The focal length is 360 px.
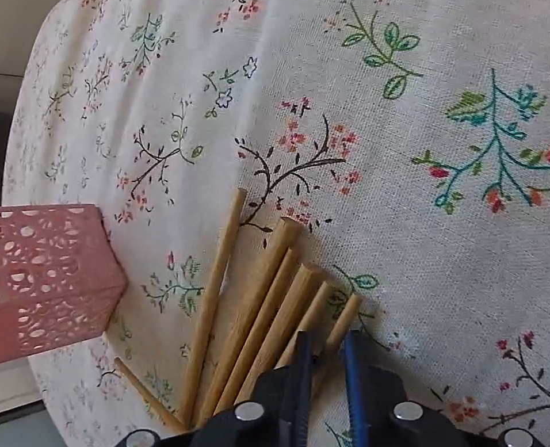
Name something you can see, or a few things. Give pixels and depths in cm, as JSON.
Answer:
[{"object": "basket", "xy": [42, 274], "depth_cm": 16.5}, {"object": "chopstick", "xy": [344, 320], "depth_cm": 11.5}]

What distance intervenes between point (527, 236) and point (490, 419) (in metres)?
0.060

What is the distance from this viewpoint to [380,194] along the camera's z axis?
0.360 feet

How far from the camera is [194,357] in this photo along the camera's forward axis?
15.9 centimetres

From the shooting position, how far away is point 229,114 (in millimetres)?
147

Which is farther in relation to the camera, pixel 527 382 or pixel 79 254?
pixel 79 254

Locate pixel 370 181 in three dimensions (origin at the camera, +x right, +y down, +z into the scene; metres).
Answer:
(0.031, -0.014, 0.112)

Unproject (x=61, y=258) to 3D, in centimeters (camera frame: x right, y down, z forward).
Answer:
(-12.6, 1.7, 18.0)

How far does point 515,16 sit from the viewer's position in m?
0.078

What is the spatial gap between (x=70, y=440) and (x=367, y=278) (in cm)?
48.7

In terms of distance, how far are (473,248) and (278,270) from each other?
7.0 cm

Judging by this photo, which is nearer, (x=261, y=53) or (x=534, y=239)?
(x=534, y=239)

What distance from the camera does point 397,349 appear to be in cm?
10.6

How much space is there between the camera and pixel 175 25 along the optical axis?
0.173 metres

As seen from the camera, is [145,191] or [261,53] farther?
[145,191]

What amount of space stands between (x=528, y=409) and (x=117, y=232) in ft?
0.733

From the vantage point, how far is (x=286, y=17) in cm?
12.9

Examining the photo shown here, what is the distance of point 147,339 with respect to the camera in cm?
19.4
